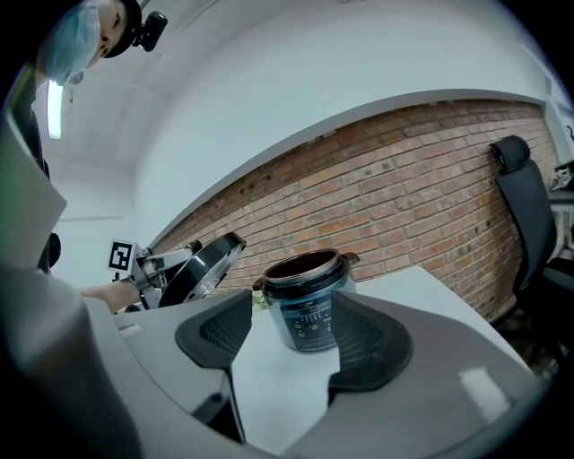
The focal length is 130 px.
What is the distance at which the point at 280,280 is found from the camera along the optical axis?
0.890 ft

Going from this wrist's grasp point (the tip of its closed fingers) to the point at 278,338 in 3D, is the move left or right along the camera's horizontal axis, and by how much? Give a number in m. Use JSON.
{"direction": "left", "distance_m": 0.029}

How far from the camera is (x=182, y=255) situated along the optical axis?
0.22 m

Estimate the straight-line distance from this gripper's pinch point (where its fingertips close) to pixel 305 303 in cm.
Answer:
16.7

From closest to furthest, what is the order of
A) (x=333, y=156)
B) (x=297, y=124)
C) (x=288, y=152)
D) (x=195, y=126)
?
(x=297, y=124) → (x=333, y=156) → (x=288, y=152) → (x=195, y=126)

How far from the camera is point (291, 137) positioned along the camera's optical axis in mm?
501

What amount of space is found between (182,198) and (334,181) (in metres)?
0.99

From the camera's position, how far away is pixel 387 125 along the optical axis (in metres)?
0.45

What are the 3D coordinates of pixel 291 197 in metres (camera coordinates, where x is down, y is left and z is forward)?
(-0.141, -0.006, 0.650)

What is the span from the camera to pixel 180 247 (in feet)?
3.61

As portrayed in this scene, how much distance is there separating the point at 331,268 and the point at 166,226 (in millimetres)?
1358

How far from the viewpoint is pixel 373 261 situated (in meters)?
0.53

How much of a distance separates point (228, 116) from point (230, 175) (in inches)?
14.33

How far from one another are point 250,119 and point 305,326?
32.44 inches

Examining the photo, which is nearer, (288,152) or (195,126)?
(288,152)

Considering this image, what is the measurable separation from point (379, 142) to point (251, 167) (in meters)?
0.61

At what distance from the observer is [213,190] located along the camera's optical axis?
71.7 centimetres

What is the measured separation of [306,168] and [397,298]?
0.64 meters

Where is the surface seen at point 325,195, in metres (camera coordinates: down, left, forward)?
(-0.139, -0.159, 0.592)

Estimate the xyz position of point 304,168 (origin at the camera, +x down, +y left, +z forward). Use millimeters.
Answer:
(-275, -70, 616)

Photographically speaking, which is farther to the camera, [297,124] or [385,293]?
[297,124]

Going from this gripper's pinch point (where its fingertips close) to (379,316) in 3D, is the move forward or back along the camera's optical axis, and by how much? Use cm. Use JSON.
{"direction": "back", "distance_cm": 5.4}

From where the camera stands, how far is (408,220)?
0.46 m

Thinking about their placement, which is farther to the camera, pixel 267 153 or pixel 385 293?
pixel 267 153

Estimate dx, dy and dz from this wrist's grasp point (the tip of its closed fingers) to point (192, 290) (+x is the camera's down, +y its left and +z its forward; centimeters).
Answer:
(3.6, 13.0, 5.0)

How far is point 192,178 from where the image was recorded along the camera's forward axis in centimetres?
74.3

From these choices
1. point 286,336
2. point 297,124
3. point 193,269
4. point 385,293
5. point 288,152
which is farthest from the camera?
point 288,152
